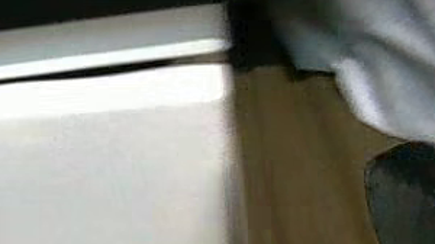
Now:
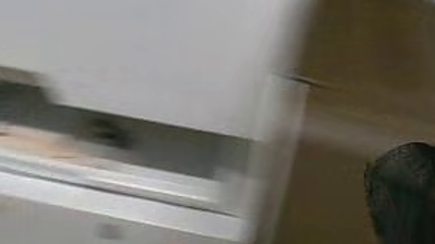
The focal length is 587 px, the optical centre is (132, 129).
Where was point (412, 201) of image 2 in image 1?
on the gripper
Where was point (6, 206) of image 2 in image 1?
out of view
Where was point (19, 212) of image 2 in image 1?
out of view
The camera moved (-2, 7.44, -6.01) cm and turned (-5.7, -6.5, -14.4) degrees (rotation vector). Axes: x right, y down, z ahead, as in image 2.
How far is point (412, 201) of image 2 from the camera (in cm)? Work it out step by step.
In image 1: it moves with the camera, so can't triangulate
Depth ≈ 8.5 cm
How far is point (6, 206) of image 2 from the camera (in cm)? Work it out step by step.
In image 1: out of view, so can't triangulate
Depth ≈ 54.2 cm
